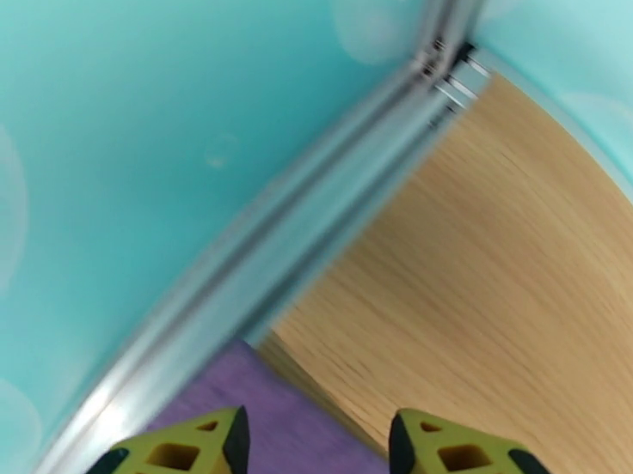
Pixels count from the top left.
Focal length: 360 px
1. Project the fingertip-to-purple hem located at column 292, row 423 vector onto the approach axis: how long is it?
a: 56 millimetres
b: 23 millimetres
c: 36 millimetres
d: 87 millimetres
c: 36 millimetres
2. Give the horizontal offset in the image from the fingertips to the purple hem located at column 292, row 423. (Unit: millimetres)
Left: 16 millimetres
